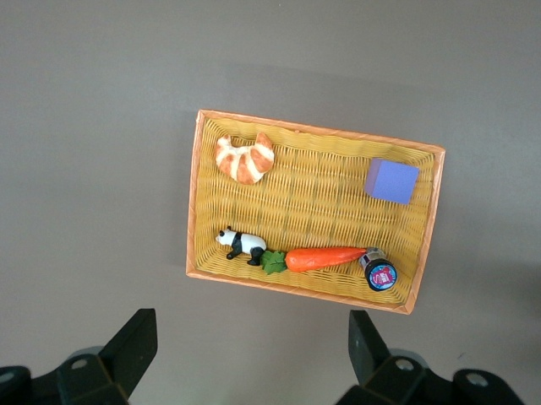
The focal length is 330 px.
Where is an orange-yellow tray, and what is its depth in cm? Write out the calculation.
Location: (192, 211)
Edges: (189, 190), (433, 231)
Size in pixels = √((433 − 189)² + (231 − 190)²) = 247 px
Actual size ≈ 40.1 cm
Distance = focal length × actual size / size in pixels = 330 × 40.1 / 247 = 53.6 cm
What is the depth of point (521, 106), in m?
0.54
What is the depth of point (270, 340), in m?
0.64
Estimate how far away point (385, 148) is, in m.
0.53
